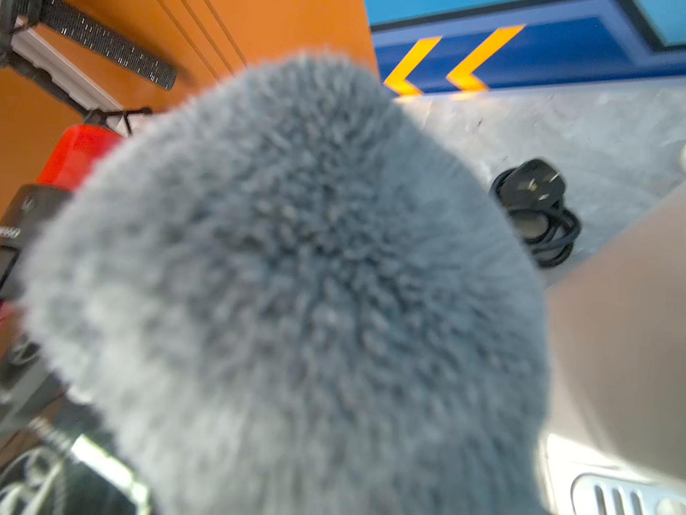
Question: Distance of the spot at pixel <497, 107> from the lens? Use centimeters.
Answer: I'd estimate 34 centimeters.

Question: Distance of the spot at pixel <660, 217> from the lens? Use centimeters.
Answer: I'd estimate 11 centimeters.

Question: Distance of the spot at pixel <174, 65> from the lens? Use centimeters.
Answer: I'd estimate 47 centimeters.

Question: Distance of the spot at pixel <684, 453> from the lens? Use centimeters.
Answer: I'd estimate 10 centimeters.

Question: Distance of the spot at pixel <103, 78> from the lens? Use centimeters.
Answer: I'd estimate 55 centimeters.

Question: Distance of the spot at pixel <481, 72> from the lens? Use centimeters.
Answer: I'd estimate 36 centimeters.

